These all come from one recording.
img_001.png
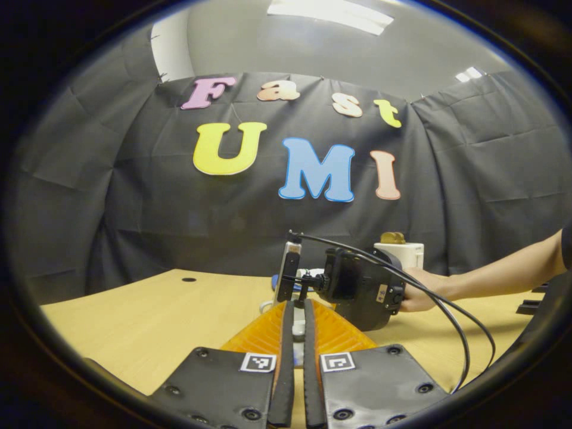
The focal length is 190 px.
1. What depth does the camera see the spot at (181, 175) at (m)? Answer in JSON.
{"result_m": 0.806}
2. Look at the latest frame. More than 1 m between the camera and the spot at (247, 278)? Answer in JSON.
{"result": false}
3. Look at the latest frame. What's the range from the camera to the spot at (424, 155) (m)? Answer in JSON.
{"result_m": 0.873}
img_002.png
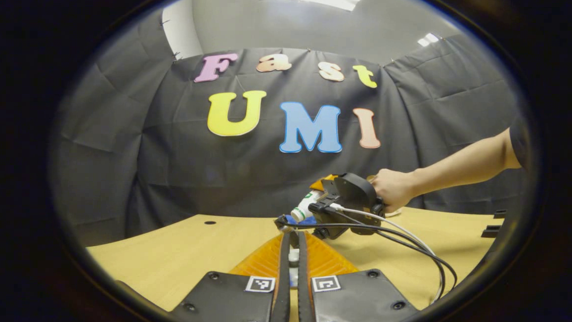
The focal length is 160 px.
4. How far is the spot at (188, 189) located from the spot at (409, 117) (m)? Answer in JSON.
{"result_m": 1.544}
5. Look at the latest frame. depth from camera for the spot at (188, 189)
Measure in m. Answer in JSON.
{"result_m": 0.810}
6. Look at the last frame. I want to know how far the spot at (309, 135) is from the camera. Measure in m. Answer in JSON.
{"result_m": 0.867}
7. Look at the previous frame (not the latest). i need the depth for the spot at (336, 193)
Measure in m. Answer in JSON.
{"result_m": 0.863}
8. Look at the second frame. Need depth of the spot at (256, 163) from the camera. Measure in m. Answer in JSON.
{"result_m": 0.837}
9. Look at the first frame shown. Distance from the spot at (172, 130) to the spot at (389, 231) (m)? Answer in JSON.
{"result_m": 1.307}
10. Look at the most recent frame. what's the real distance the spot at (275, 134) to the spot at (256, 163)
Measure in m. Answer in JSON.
{"result_m": 0.203}
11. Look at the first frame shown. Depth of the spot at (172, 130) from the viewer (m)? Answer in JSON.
{"result_m": 0.827}
